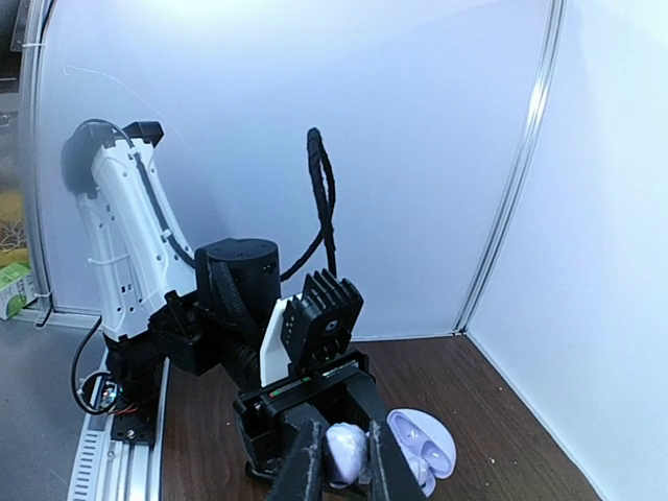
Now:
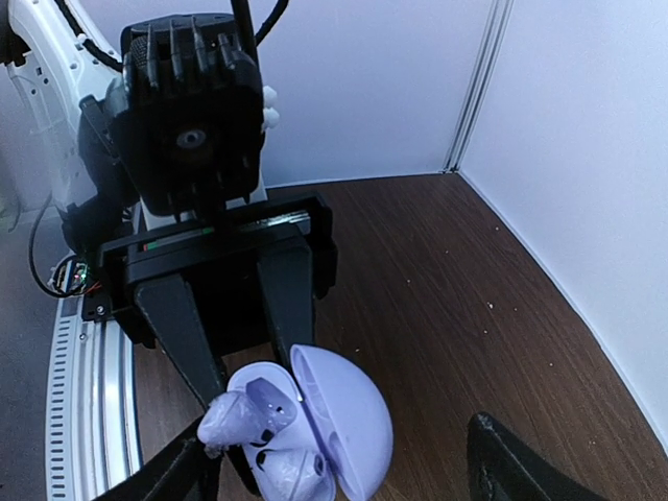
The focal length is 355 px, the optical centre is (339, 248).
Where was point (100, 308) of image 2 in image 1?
[131, 432]
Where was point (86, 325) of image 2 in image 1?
[114, 443]
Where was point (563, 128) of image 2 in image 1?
[565, 296]
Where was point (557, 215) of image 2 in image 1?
[557, 375]
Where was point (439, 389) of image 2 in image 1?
out of view
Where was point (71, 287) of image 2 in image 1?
[100, 403]
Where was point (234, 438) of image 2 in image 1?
moved
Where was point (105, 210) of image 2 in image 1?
[152, 348]
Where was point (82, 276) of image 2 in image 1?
[112, 395]
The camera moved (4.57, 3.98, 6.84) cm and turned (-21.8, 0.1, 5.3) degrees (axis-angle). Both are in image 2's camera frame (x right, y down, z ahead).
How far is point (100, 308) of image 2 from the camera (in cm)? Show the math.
Match in image 1: (131, 432)
Lens distortion: too large to triangulate
Estimated depth ≈ 40.9 cm
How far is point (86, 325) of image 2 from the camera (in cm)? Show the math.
Match in image 1: (114, 443)
Lens distortion: too large to triangulate
Estimated depth ≈ 39.8 cm
